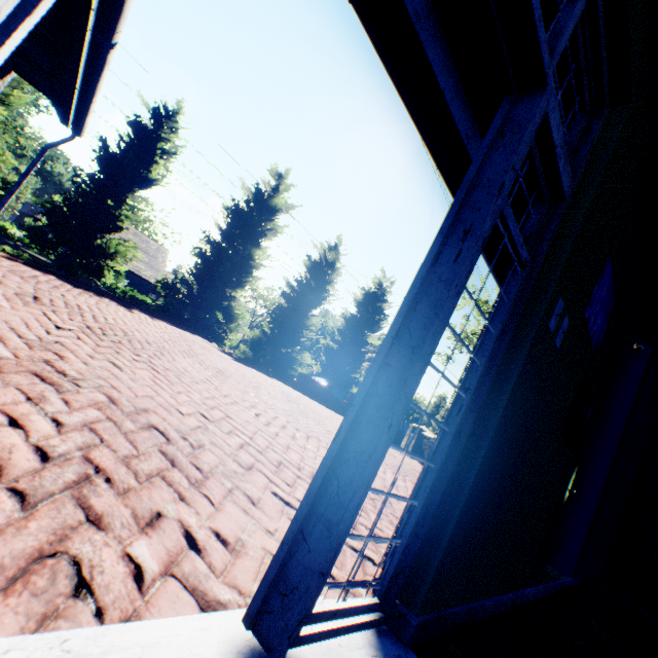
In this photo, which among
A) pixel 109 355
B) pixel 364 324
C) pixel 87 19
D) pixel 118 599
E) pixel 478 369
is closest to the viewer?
pixel 118 599

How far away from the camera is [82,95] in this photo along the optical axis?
575cm

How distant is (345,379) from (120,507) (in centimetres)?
2220

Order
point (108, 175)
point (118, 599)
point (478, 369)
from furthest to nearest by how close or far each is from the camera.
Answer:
point (108, 175), point (478, 369), point (118, 599)

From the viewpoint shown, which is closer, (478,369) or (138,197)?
(478,369)

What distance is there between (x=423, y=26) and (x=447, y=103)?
55 centimetres

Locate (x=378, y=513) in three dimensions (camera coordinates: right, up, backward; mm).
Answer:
(488, -1808, -3223)

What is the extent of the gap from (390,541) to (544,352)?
122 centimetres

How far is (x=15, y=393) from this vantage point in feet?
6.07

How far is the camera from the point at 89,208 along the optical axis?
43.1 feet

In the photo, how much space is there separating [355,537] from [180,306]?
16.4 metres

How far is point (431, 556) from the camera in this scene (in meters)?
1.42

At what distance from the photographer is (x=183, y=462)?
83.1 inches

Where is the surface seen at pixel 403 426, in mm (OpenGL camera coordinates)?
(3014, -3929, -13305)

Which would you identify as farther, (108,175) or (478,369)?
(108,175)

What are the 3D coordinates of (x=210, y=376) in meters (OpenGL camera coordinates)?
(-1.96, -0.79, -5.43)

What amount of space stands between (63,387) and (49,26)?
5.97 meters

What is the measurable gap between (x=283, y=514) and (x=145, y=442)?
39.2 inches

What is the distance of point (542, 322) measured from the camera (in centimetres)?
161

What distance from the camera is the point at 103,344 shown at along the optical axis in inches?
153

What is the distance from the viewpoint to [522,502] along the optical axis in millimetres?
2057

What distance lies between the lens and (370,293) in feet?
80.2

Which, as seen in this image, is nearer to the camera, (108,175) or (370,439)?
(370,439)
